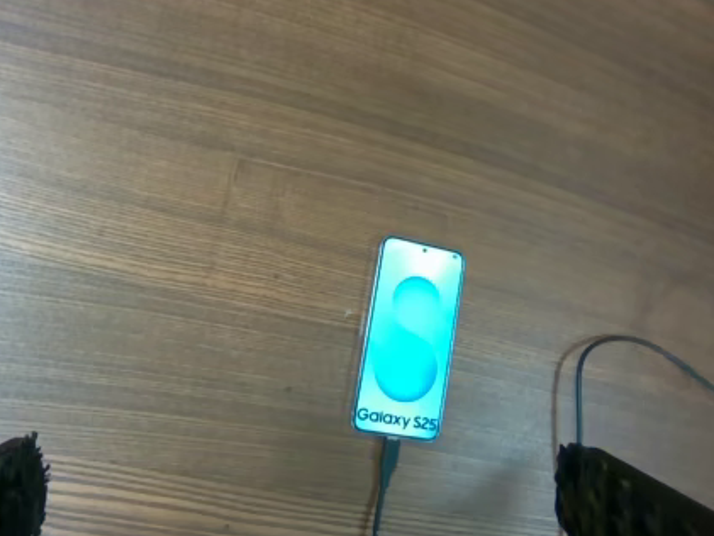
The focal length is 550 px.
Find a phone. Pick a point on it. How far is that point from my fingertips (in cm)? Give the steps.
Where the fingertips would meet: pixel (305, 472), depth ≈ 9.5 cm
Phone: pixel (409, 326), depth ≈ 41.6 cm
Ahead = object depth - fingertip depth = 41.6 - 9.5 = 32.1 cm
Right of the fingertips ≈ 7.5 cm
Down from the fingertips ≈ 0.3 cm
Distance = sqrt(ahead^2 + right^2 + down^2) = sqrt(32.1^2 + 7.5^2 + 0.3^2) = 33.0 cm
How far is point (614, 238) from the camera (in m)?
0.49
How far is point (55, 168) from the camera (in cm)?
36.2
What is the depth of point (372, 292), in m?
0.42
